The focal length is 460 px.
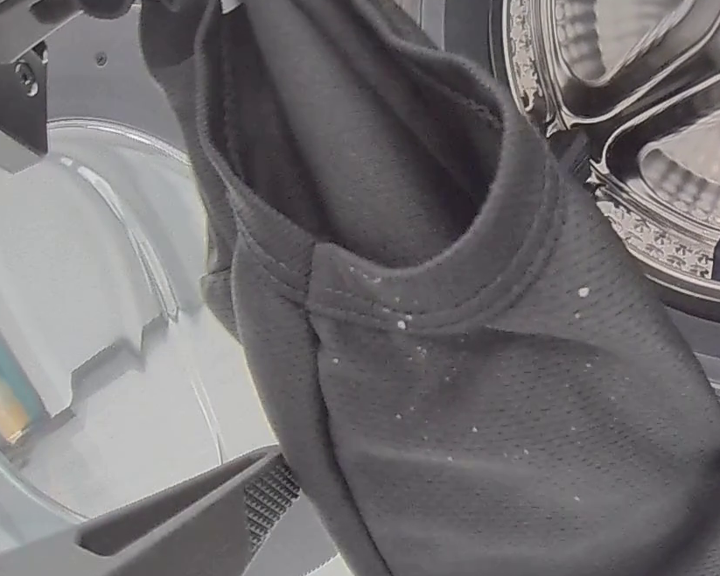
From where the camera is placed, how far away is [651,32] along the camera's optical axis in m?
0.34

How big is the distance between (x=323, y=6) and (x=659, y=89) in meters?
0.45

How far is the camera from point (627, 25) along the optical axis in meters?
0.36

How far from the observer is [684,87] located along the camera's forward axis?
0.34 metres

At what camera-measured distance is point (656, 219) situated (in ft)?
1.40

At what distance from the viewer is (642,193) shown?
0.44m

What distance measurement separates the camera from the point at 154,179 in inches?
10.61

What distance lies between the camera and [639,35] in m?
0.35

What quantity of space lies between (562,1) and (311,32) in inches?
18.88

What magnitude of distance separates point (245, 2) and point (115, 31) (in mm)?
228

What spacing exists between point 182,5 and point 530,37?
0.47 metres

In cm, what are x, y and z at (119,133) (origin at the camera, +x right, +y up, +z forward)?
(-14.8, 8.5, 26.1)

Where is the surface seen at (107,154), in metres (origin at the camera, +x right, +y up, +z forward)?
(-0.157, 0.074, 0.265)

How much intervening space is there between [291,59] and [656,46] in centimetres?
43.7

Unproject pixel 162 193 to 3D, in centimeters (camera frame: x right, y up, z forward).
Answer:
(-12.0, 5.3, 27.3)

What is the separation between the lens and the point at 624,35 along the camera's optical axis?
0.37 metres

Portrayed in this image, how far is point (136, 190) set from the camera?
274 mm
